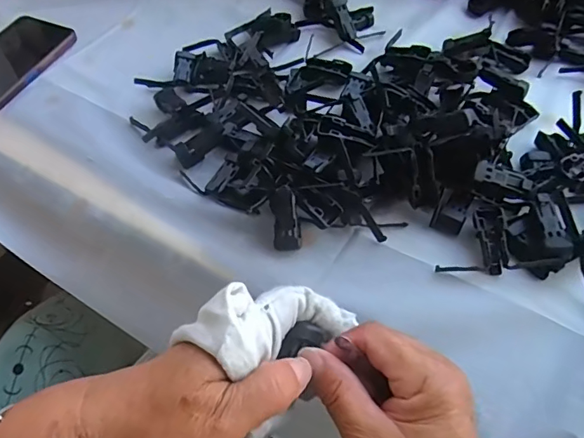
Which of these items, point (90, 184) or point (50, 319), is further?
point (50, 319)

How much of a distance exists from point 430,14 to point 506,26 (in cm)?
8.1

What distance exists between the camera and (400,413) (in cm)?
23.1

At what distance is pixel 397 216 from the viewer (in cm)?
38.6

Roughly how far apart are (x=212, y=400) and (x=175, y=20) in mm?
458

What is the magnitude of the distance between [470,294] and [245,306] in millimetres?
183

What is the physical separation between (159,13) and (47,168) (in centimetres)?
24.0

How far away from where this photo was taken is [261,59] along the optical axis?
48.3 cm

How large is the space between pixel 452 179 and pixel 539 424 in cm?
17.8

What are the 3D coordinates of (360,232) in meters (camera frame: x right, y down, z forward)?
(0.053, 0.010, 0.376)

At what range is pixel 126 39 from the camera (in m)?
0.522

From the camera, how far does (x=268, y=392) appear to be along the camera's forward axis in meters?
0.218

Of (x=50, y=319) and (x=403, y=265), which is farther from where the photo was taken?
(x=50, y=319)

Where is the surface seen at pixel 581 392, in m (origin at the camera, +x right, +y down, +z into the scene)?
(0.177, 0.106, 0.298)

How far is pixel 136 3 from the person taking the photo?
0.557 meters

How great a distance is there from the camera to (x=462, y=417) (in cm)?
22.5

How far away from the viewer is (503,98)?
0.442 m

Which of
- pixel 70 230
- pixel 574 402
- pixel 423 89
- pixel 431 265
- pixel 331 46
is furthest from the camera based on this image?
pixel 331 46

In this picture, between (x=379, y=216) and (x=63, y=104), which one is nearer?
(x=379, y=216)

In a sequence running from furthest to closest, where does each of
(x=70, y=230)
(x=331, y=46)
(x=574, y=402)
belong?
(x=331, y=46), (x=70, y=230), (x=574, y=402)

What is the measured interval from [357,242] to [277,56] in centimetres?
22.8

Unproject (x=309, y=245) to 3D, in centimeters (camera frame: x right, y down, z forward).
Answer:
(1.3, 2.0, 37.2)

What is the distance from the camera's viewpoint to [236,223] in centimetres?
38.0
